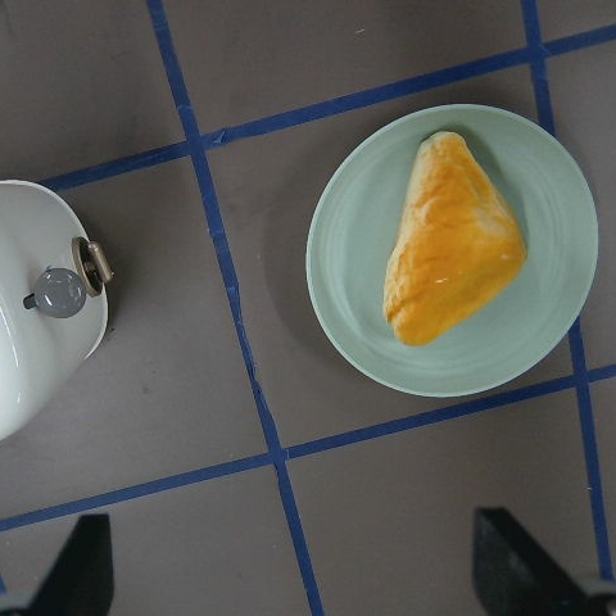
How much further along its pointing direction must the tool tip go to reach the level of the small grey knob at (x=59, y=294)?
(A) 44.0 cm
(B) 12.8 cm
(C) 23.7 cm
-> (B)
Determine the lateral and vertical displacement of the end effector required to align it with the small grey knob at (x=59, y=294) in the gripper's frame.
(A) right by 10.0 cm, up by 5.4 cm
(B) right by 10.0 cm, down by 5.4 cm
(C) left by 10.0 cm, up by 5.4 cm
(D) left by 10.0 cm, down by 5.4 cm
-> (C)
